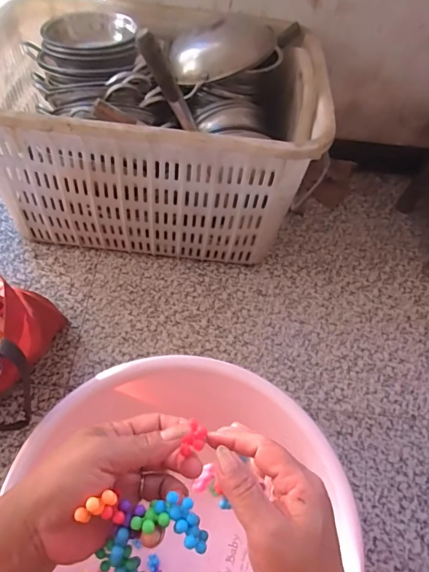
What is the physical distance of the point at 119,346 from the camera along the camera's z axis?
0.878 metres

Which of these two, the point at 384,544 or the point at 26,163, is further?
the point at 26,163

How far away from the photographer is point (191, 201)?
2.788 ft

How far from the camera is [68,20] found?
0.918 m

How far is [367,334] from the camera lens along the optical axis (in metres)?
0.971

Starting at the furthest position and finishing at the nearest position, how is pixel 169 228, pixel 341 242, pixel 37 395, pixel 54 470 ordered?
1. pixel 341 242
2. pixel 169 228
3. pixel 37 395
4. pixel 54 470

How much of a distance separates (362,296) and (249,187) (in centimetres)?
42.0

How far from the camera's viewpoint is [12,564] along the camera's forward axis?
0.226 metres

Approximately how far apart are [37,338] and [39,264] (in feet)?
1.256

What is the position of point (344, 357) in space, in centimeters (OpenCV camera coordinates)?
(28.5, 16.0, 92.7)

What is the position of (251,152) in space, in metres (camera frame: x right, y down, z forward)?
(0.062, -0.229, 0.743)

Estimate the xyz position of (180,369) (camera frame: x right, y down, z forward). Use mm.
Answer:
(-57, 140, 684)

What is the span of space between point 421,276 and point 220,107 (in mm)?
658

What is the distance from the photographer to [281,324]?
3.152ft

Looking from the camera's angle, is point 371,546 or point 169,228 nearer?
point 371,546

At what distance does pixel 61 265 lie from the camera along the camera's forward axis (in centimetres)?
99.3

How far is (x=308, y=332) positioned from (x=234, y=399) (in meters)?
0.337

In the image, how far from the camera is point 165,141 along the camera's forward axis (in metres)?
0.731

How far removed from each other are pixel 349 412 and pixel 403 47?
89.8cm

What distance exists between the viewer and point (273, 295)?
1008 millimetres

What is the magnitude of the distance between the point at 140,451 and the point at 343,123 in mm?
1193

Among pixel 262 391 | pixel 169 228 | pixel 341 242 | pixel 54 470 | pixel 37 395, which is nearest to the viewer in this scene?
pixel 54 470

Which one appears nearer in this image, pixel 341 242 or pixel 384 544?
pixel 384 544
